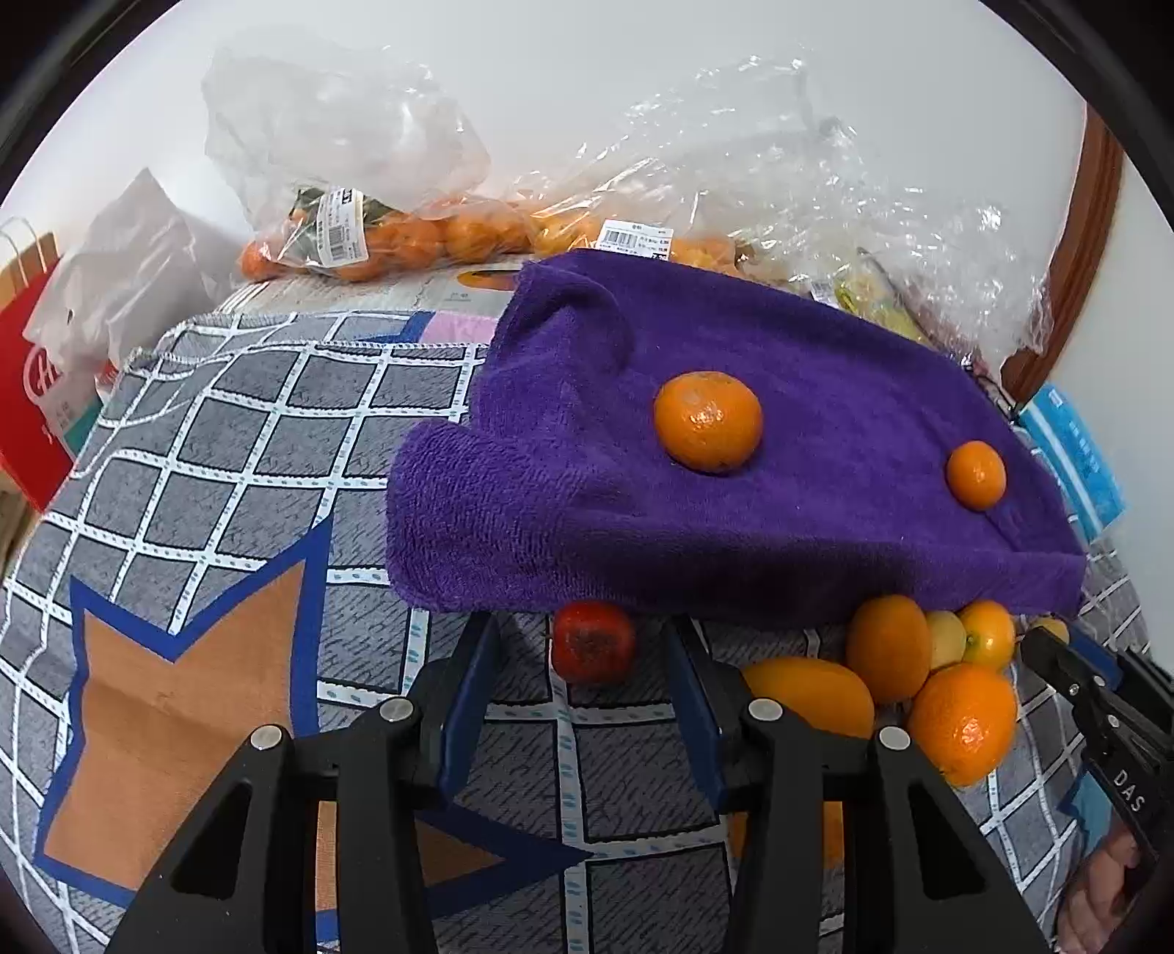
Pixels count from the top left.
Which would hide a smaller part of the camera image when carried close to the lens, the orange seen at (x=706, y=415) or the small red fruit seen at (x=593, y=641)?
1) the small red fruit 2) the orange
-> 1) the small red fruit
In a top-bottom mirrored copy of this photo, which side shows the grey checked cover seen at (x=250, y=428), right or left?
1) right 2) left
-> 2) left
